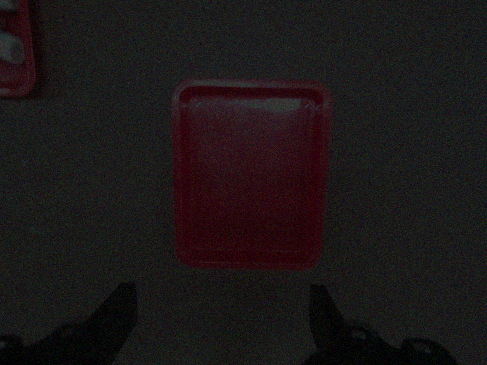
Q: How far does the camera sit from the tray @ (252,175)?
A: 53.7 centimetres
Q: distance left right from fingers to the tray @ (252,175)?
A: right by 2.7 centimetres
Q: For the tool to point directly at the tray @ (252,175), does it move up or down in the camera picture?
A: up
